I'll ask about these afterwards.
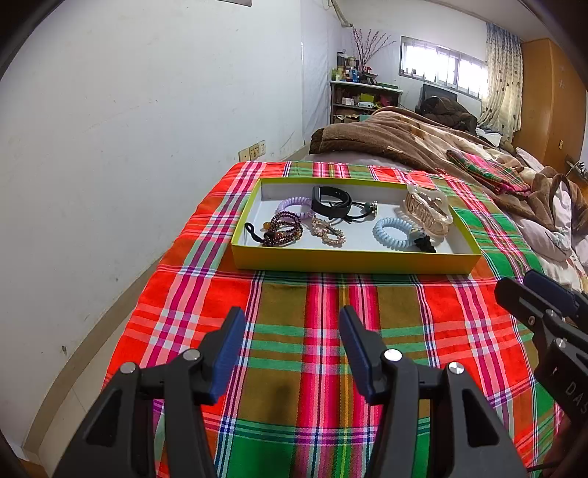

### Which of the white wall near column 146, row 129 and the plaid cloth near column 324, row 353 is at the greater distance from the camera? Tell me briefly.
the white wall

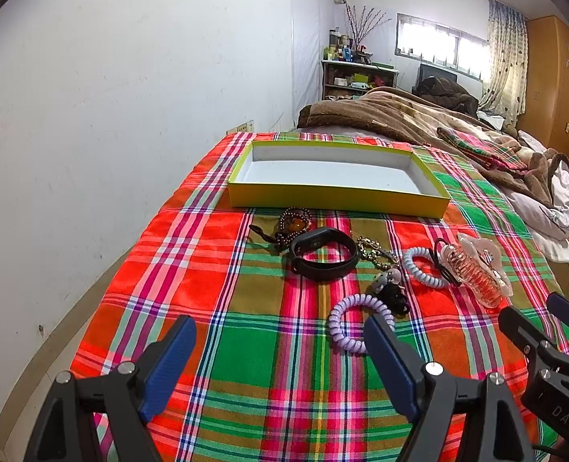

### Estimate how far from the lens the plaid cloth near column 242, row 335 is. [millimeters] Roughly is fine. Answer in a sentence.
I'd estimate 169 millimeters.

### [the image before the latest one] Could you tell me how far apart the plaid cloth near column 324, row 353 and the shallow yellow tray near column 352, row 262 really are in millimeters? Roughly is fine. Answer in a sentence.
I'd say 89 millimeters.

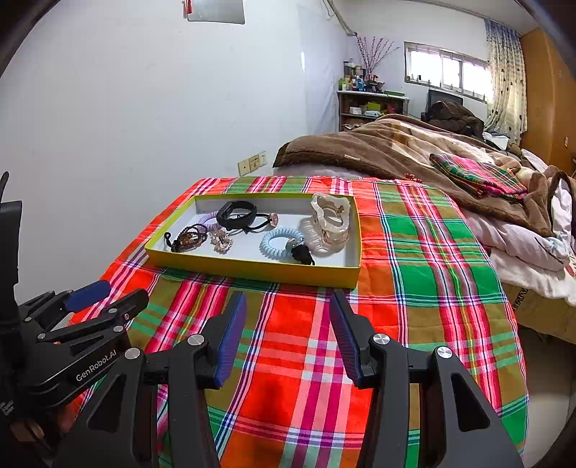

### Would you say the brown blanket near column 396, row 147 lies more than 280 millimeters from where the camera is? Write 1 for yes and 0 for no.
1

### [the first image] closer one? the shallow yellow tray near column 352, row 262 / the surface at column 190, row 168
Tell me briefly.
The shallow yellow tray near column 352, row 262, it seems.

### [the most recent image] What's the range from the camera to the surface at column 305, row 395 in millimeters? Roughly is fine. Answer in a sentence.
It's 146 millimeters away.

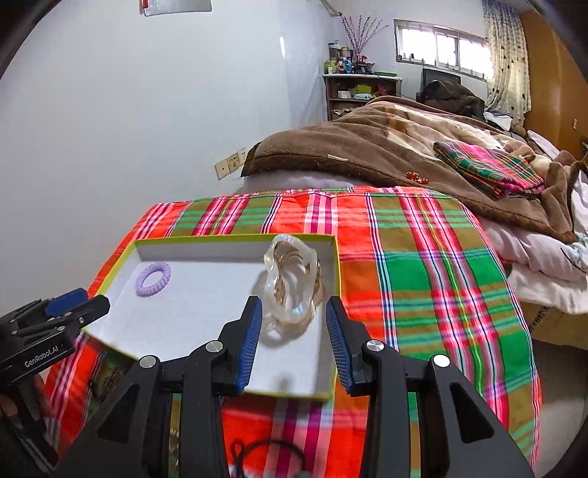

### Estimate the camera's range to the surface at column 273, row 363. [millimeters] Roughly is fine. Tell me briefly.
Looks like 165 millimeters.

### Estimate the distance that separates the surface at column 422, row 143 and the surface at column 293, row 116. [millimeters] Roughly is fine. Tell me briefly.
~1232 millimeters

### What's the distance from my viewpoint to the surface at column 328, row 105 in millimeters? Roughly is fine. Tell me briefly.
1946 millimeters, roughly.

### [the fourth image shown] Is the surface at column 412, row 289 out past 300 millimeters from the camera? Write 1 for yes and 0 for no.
0

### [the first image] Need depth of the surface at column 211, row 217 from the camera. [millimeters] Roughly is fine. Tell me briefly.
Maybe 302 millimeters.

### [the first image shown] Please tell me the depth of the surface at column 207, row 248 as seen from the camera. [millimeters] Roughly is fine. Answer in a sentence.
It's roughly 254 millimeters from the lens.

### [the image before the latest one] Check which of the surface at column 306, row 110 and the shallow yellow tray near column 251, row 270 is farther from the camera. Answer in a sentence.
That's the surface at column 306, row 110.

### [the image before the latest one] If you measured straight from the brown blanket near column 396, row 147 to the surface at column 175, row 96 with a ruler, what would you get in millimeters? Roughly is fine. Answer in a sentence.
The distance is about 939 millimeters.

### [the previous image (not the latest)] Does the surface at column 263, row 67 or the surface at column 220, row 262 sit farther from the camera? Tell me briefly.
Probably the surface at column 263, row 67.

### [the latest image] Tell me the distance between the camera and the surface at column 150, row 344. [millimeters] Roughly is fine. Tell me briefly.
Around 182 millimeters.

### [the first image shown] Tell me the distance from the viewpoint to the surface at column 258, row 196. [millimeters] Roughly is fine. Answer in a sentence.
The depth is 313 millimeters.

